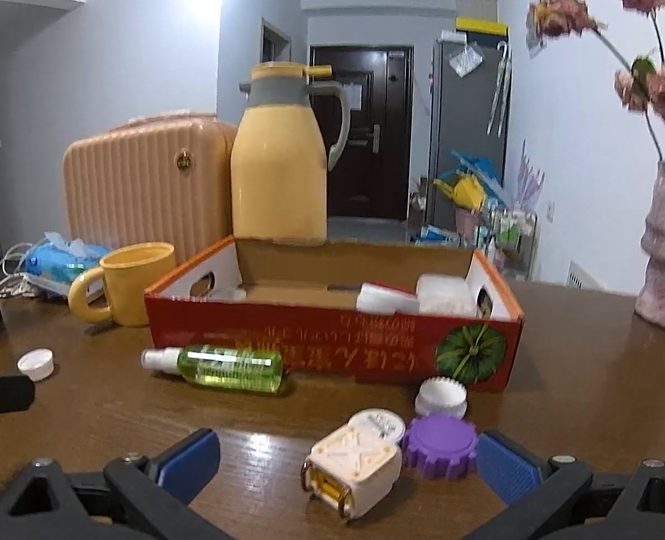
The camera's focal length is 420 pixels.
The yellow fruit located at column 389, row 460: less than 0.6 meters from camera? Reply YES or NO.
No yellow fruit in view.
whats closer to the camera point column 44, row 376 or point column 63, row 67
Point column 44, row 376.
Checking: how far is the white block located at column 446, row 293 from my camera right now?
~0.430 meters.
